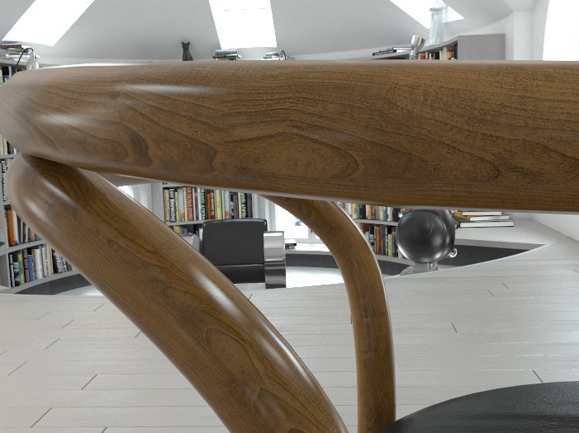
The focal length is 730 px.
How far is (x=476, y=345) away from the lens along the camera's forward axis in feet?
7.64

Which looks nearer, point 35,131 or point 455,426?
point 35,131

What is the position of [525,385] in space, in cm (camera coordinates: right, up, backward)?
(19, -14, -59)

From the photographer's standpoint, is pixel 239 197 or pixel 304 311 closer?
pixel 304 311

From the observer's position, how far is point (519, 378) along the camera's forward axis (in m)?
2.01

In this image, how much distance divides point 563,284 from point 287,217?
27373 millimetres

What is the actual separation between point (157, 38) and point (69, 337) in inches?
205

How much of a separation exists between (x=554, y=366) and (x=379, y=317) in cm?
170

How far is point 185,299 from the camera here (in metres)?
0.22

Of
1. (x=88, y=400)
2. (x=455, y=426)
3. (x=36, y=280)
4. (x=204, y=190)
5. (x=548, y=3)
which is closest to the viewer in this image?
(x=455, y=426)

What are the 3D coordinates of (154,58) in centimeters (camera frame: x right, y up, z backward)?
(-139, 162, -754)

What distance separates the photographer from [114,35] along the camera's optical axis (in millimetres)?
7052

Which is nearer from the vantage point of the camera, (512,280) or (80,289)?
(512,280)

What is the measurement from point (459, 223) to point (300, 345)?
2850 mm

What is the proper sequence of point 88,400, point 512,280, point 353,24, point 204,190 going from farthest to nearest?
point 204,190, point 353,24, point 512,280, point 88,400

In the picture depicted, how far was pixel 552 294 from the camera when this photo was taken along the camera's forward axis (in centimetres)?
297

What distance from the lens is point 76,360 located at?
2.32m

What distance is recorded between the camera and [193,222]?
7.51 metres

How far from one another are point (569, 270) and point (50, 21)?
525cm

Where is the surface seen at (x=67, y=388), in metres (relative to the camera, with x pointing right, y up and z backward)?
(-0.63, -0.49, -2.07)

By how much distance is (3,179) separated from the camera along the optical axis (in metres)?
5.99

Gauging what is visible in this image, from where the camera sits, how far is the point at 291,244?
7596 mm

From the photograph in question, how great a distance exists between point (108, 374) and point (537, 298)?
66.9 inches
